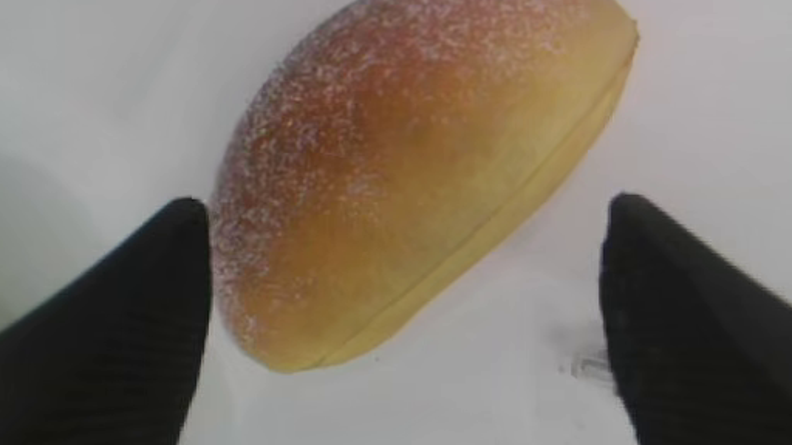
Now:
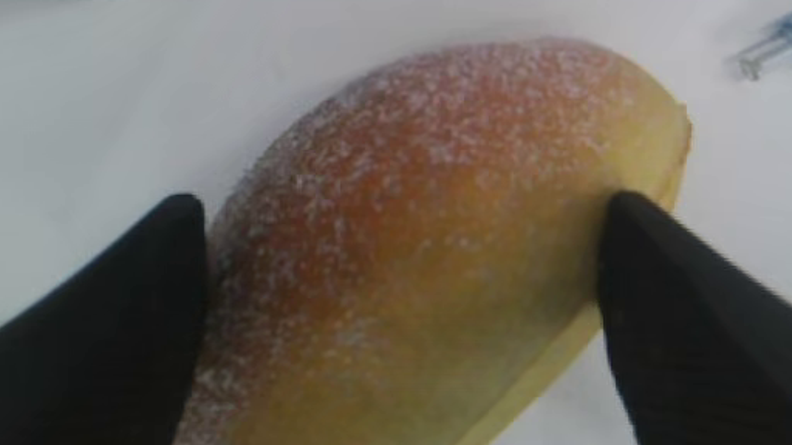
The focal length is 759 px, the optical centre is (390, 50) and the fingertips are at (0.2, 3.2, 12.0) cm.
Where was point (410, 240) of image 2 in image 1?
[404, 117]
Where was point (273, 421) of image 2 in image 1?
[299, 246]
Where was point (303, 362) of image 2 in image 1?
[322, 204]
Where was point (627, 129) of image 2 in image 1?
[581, 37]
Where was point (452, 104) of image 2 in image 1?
[440, 14]
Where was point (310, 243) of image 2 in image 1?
[328, 117]
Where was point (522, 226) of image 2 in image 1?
[490, 109]
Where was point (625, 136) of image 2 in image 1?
[579, 43]
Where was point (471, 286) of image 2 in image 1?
[449, 153]
